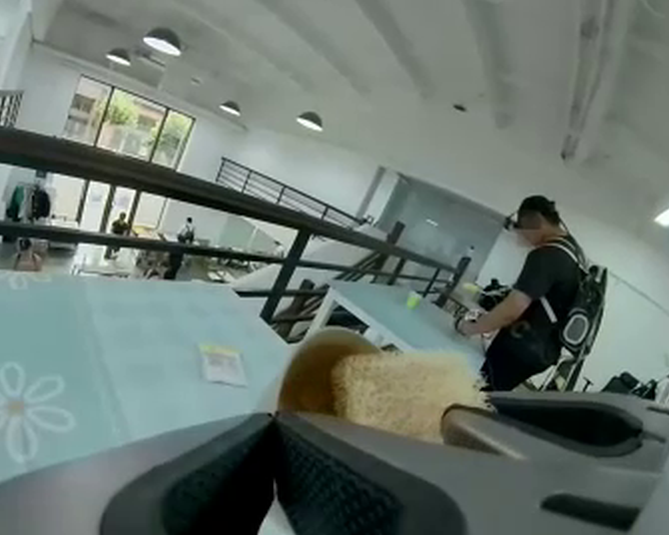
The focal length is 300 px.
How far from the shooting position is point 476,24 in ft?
9.32

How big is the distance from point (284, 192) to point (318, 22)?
3451 mm

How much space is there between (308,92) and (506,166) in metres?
4.23

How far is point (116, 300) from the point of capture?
524mm

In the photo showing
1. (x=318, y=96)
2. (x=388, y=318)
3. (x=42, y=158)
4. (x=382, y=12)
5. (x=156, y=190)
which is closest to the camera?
(x=42, y=158)

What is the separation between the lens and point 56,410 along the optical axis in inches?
10.15

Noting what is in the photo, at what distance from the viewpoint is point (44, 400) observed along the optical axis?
256 millimetres

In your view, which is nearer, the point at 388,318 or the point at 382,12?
the point at 388,318

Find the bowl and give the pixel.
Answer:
(312,366)

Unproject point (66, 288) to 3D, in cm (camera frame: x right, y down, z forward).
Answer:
(-53.4, 4.3, 45.9)

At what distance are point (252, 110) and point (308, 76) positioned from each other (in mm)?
1687

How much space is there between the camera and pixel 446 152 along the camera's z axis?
5.13 meters

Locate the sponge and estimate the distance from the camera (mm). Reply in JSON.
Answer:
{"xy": [406, 390], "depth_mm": 153}

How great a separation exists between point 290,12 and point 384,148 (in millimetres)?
2865

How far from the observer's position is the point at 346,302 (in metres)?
1.44

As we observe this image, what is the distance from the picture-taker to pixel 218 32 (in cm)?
426.2

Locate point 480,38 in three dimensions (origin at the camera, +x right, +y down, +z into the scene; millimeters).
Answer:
(1843, -2670, 3041)

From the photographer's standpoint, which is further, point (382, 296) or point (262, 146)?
point (262, 146)

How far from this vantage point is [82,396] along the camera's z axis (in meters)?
0.30
